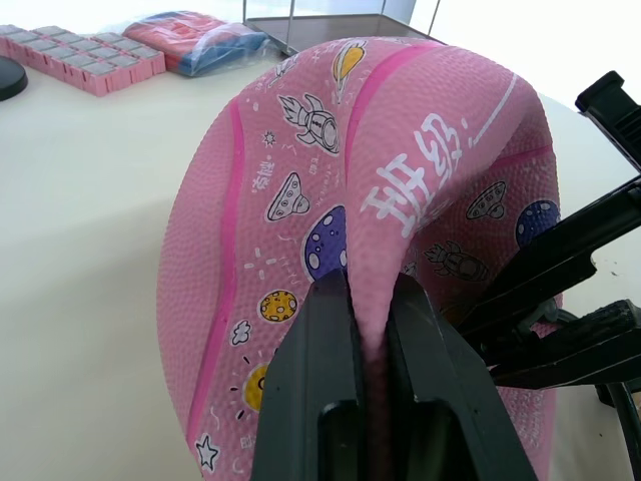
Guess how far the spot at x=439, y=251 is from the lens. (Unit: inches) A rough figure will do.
Around 5 in.
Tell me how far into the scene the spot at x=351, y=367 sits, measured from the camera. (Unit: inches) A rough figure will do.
Somewhere near 2 in.
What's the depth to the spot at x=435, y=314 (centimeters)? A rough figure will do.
That's 7 cm.
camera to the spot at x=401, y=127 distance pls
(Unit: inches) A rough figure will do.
It's about 3 in away.
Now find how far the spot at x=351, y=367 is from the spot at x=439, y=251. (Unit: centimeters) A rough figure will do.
It's about 9 cm.
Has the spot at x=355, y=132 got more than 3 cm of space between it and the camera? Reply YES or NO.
YES
